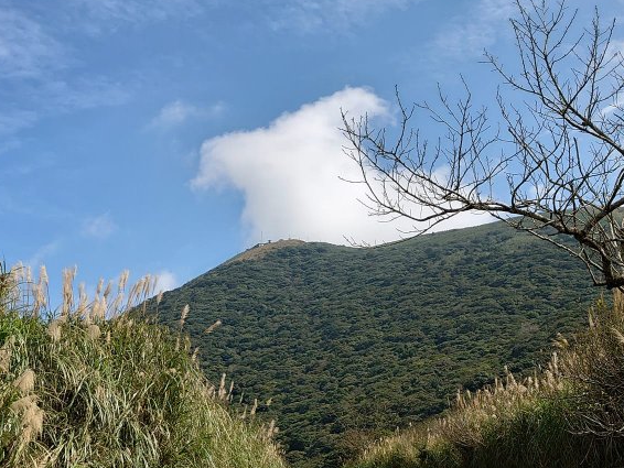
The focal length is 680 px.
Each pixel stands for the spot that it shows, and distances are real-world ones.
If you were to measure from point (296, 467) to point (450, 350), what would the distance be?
41.5 feet

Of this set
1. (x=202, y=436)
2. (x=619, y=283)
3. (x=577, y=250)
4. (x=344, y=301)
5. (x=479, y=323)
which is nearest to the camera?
(x=619, y=283)

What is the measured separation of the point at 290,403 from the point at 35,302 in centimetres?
3287

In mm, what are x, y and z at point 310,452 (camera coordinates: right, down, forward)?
(-93, 9908, 32374)

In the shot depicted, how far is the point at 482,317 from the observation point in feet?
139

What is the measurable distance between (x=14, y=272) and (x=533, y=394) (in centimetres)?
898

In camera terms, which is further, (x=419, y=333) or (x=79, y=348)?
(x=419, y=333)

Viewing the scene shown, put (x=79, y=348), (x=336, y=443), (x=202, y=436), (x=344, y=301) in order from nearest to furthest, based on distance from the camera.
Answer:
(x=79, y=348) < (x=202, y=436) < (x=336, y=443) < (x=344, y=301)

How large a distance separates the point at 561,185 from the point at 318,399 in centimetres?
3535

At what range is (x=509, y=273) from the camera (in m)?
49.8

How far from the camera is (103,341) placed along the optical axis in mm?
8068

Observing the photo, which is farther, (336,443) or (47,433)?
(336,443)

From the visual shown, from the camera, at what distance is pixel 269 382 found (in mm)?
43405

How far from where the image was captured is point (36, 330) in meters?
7.16

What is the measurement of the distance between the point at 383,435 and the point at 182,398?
60.0 feet

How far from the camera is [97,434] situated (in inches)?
272

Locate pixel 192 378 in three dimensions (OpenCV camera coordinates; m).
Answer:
(-1.55, 1.85, 9.02)

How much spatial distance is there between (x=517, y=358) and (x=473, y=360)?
11.9 feet

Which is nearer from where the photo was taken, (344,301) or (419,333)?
(419,333)

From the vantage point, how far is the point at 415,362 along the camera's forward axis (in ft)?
131

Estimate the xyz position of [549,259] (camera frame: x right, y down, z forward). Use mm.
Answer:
(16573, 1703, 48101)

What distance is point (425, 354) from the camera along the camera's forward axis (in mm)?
40854

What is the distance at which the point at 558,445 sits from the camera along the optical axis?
33.4 feet
